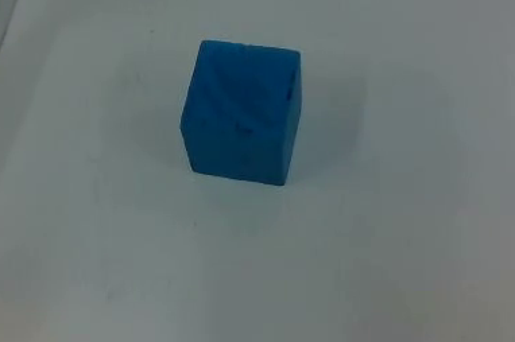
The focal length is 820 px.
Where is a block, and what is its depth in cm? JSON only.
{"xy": [243, 112], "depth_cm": 37.7}
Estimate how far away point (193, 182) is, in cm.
42.5
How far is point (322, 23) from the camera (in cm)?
45.9
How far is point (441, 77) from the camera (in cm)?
43.9
